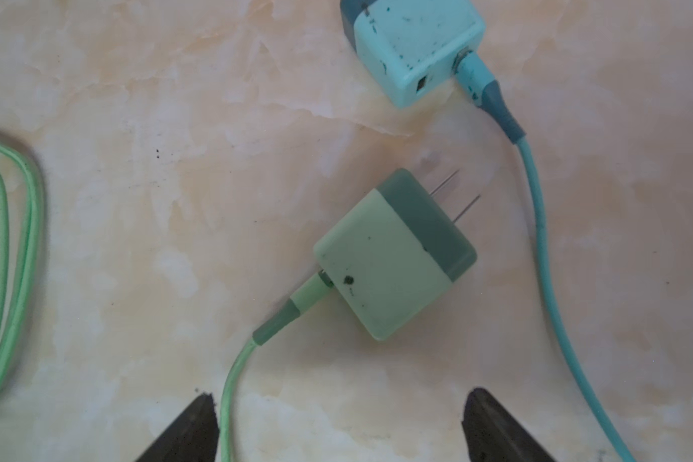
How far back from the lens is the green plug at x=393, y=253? About 11.7 cm
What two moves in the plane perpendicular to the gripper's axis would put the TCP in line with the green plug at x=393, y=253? 2.0 cm right / 2.4 cm up
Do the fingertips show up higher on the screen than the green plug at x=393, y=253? No
